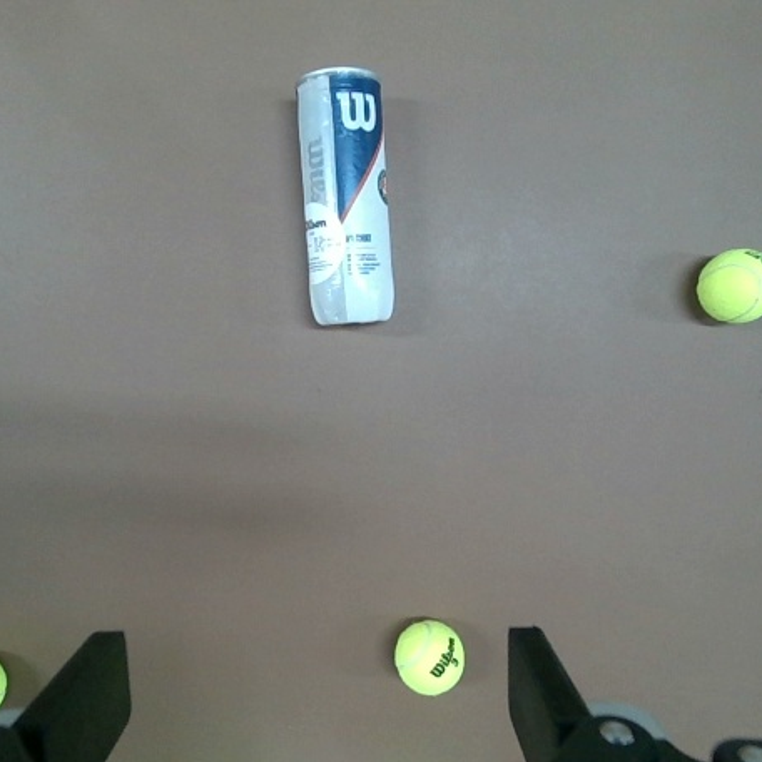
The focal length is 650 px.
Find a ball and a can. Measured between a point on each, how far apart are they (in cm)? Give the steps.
Ball: at (737, 288), depth ≈ 56.7 cm
Can: at (341, 107), depth ≈ 53.5 cm
Difference in the image plane ≈ 37.7 cm
Depth difference = 56.7 - 53.5 = 3.2 cm
Total distance = sqrt(difference in the image plane^2 + depth difference^2) = sqrt(37.7^2 + 3.2^2) = 37.8 cm
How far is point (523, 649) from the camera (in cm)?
13.5
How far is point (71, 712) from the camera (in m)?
0.12
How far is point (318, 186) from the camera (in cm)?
55.5
